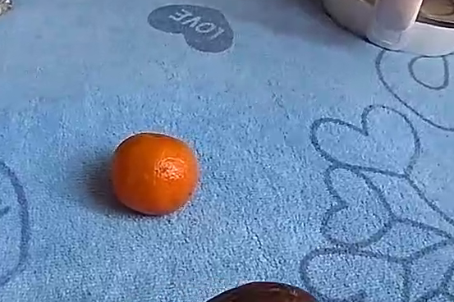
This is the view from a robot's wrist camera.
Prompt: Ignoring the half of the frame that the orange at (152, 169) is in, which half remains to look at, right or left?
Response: right

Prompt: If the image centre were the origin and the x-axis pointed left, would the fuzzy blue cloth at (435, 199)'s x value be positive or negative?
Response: negative

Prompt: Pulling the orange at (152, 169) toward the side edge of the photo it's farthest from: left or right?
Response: right

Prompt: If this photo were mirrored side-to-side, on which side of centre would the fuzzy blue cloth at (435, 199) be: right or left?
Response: left

